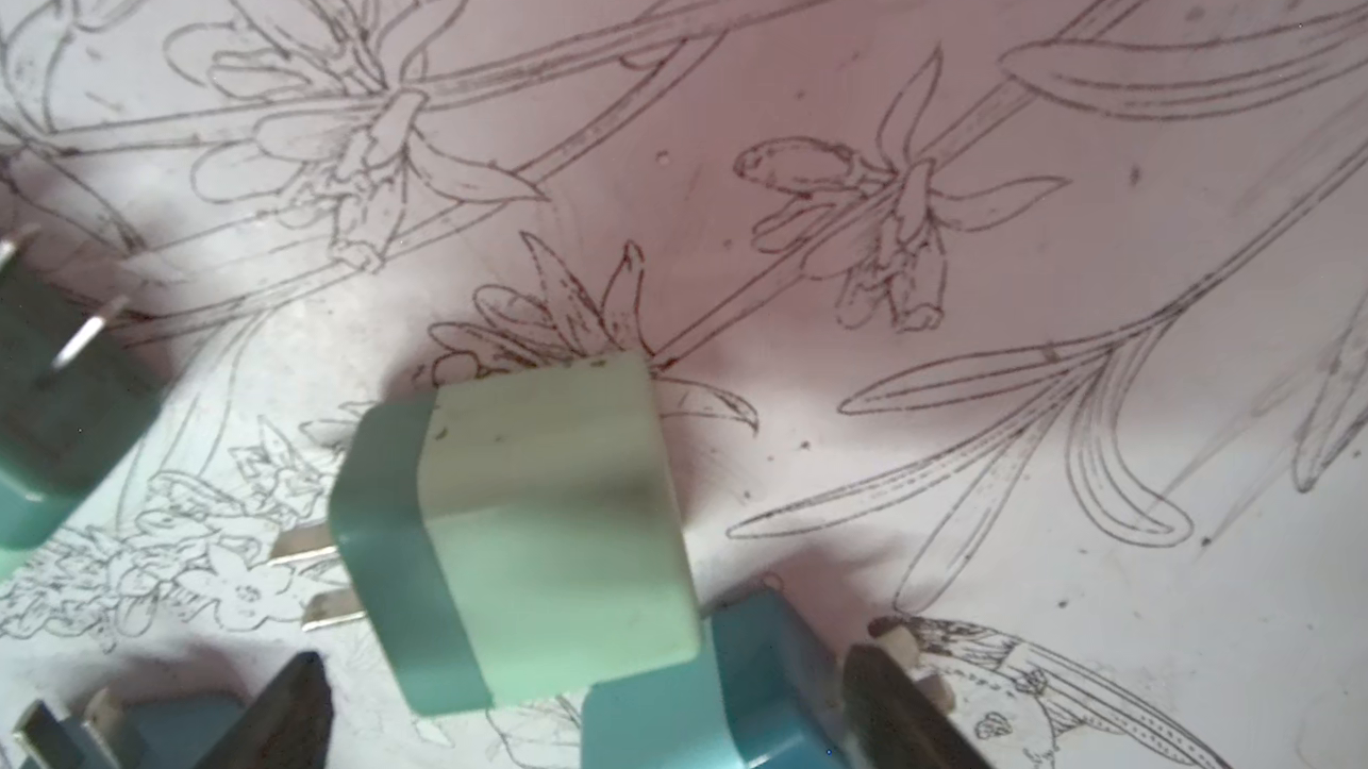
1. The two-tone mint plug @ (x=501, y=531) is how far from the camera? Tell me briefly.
0.10 m, roughly.
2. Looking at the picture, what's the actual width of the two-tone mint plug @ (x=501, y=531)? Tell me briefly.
roughly 0.04 m
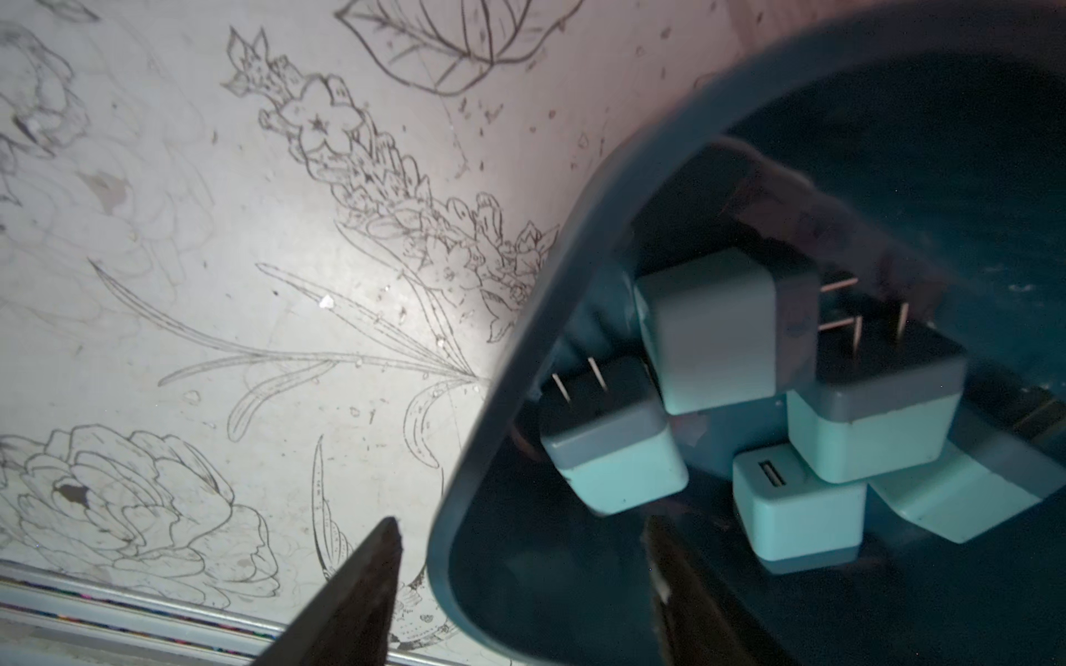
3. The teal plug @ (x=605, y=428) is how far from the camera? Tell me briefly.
0.12 m, roughly.
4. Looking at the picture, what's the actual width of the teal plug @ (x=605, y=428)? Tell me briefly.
roughly 0.04 m
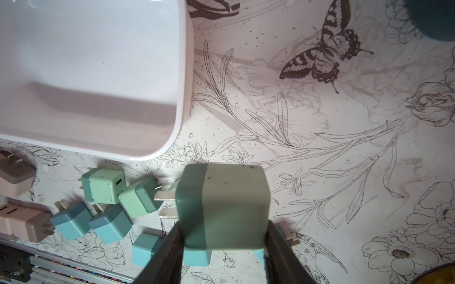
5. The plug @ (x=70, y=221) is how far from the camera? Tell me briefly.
0.24 m, roughly.
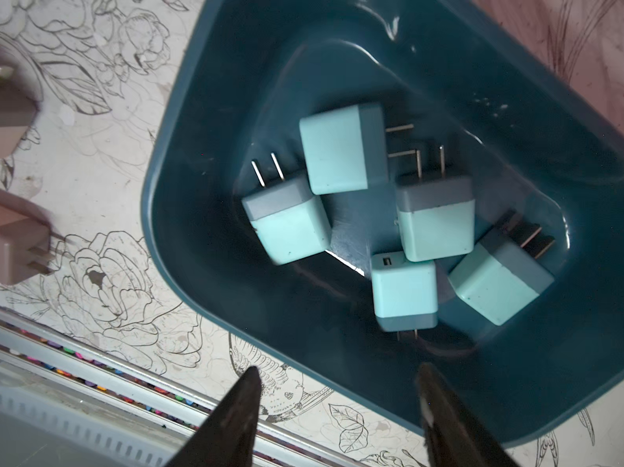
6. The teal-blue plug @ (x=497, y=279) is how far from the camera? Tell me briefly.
0.17 m, roughly.
